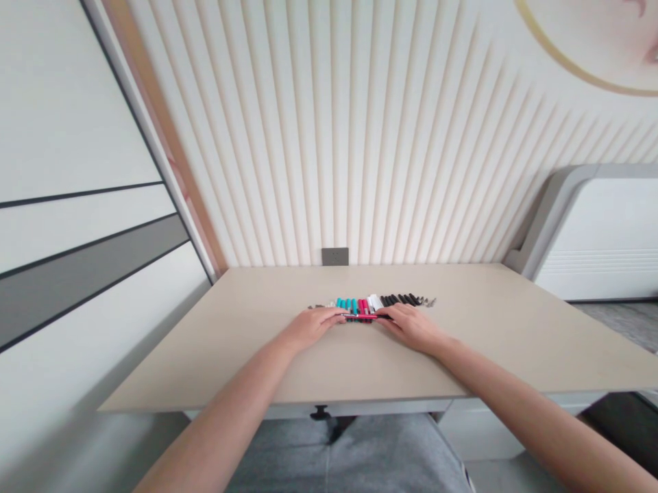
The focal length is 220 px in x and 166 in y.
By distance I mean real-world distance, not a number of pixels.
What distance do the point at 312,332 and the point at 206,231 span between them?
1.644 ft

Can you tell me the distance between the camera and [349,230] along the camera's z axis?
0.66 metres

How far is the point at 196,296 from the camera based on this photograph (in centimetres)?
63.2

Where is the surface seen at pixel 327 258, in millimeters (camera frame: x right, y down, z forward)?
(-3, 53, 720)

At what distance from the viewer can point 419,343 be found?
0.38m

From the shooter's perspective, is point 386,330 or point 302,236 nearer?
point 386,330

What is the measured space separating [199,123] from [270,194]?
0.24 meters

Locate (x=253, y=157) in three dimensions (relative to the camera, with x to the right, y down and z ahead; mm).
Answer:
(-183, -287, 528)

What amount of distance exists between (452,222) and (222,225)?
69.4 centimetres

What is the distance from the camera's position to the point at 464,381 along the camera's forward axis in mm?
324

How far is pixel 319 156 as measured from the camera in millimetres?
526

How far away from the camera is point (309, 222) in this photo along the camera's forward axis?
643 mm

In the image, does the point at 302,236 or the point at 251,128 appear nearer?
the point at 251,128

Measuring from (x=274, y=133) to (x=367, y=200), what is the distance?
0.31 m

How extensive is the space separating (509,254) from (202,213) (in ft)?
3.28

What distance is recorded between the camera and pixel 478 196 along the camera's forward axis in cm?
60.4

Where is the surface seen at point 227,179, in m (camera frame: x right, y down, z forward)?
(-0.257, -0.227, 0.561)

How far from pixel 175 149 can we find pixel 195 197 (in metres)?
0.15

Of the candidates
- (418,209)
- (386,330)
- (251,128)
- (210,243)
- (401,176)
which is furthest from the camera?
(210,243)

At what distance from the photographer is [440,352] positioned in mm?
356

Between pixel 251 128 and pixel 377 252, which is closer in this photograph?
pixel 251 128

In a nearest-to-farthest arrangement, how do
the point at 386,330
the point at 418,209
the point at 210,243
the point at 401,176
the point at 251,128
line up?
the point at 386,330 → the point at 251,128 → the point at 401,176 → the point at 418,209 → the point at 210,243

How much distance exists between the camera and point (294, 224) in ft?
2.13
